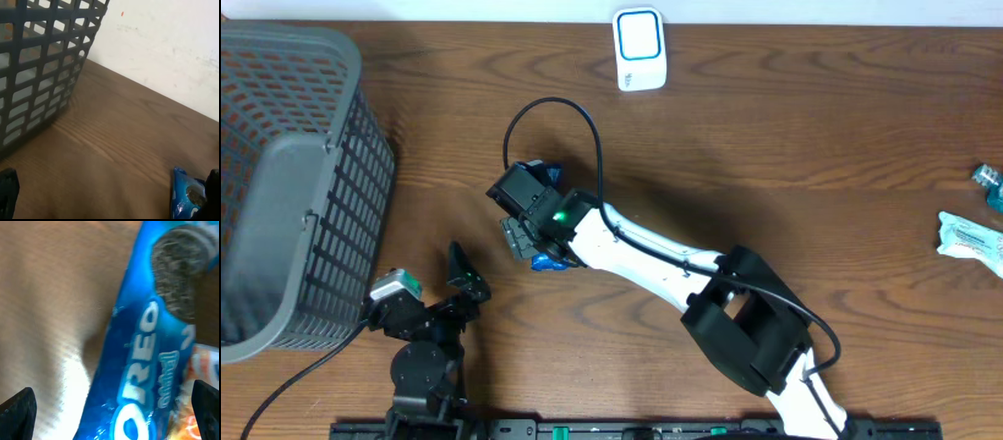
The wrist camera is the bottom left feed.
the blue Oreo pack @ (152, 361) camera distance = 10.2 centimeters
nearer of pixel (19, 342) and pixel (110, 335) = pixel (110, 335)
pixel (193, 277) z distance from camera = 10.1 centimeters
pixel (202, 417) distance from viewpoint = 9.1 centimeters
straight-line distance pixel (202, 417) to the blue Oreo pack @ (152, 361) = 3.4 centimeters
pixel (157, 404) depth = 10.2 centimeters
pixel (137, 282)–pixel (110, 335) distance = 3.3 centimeters
